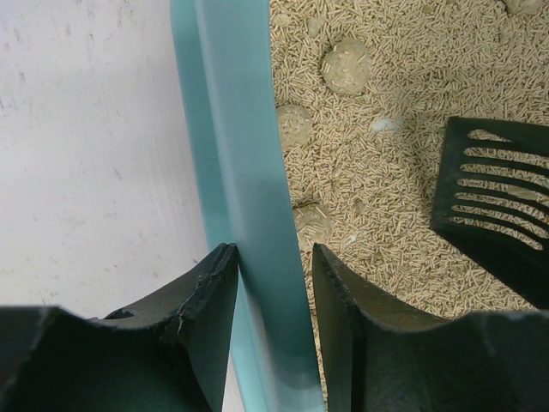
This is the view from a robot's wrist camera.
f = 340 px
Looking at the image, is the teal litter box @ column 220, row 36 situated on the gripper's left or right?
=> Left, as far as I can tell.
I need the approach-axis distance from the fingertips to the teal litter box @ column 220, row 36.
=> Estimated 15 millimetres.
